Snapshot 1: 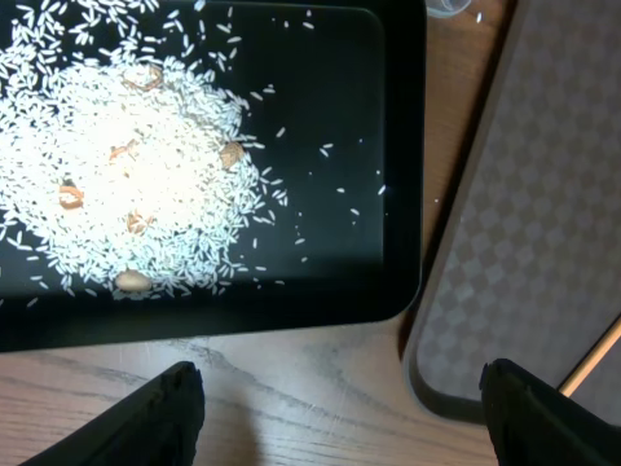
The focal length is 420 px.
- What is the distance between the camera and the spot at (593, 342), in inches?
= 11.7
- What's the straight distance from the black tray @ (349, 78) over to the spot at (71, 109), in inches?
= 6.0
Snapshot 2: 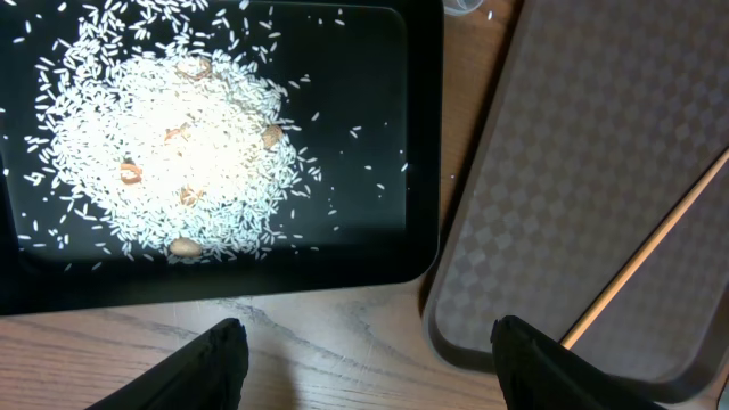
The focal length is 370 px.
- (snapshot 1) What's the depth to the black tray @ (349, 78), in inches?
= 9.7
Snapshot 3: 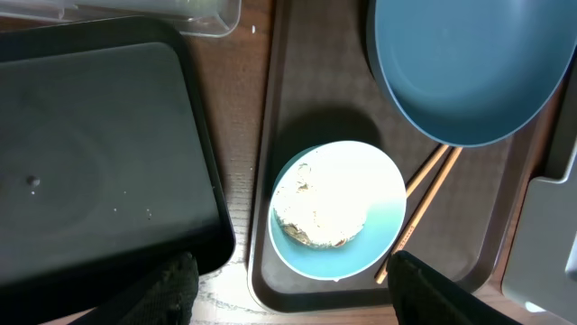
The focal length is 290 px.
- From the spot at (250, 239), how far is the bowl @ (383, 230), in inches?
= 4.8
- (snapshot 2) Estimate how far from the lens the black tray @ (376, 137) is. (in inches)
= 10.0
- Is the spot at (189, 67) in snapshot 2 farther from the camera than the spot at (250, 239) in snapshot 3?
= No
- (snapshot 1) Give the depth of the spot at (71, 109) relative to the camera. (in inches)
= 9.1
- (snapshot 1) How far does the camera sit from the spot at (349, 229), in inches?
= 10.3
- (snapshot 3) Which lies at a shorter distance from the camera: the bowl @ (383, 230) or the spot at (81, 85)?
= spot at (81, 85)
